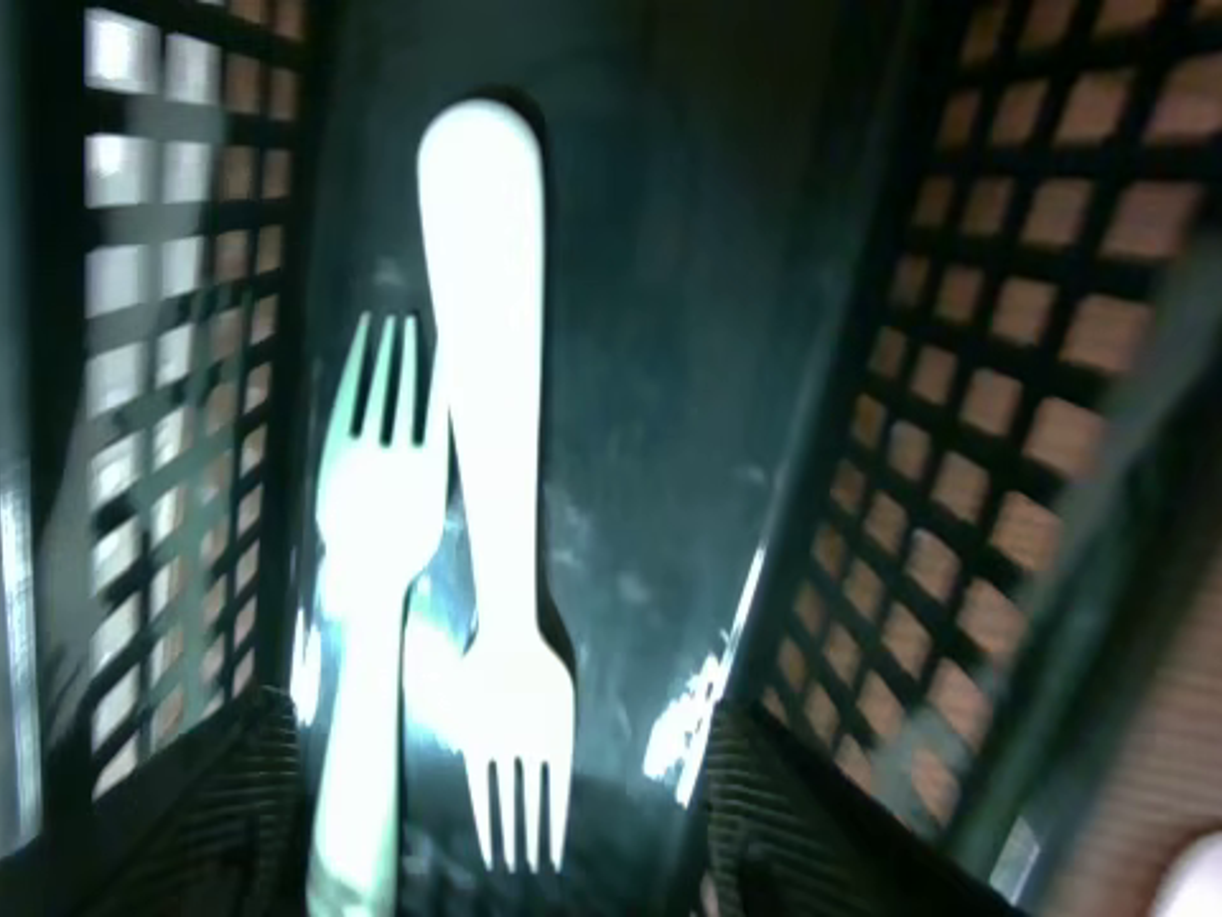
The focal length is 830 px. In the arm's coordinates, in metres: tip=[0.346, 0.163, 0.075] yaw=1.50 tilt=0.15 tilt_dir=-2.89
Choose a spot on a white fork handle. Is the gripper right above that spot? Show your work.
White fork handle: pixel (479, 149)
Where the gripper would land: (515, 524)
Offset right in the picture ~ -0.007 m
Offset up in the picture ~ 0.071 m
Picture right, in the arm's axes = (cos(yaw), sin(yaw)) = (cos(1.50), sin(1.50)) = (0.071, 0.997)
Picture up, in the arm's axes = (-sin(yaw), cos(yaw)) = (-0.997, 0.071)
Move = offset right * picture right + offset up * picture up = -0.007 * (0.071, 0.997) + 0.071 * (-0.997, 0.071) = (-0.071, -0.002) m
Target = tip + move = (0.346, 0.163) + (-0.071, -0.002) = (0.275, 0.161) m
Distance to move = sqrt((-0.071)**2 + (-0.002)**2) = 0.071 m
Lined up (within 0.02 m)? 0.071 >= 0.02, so no
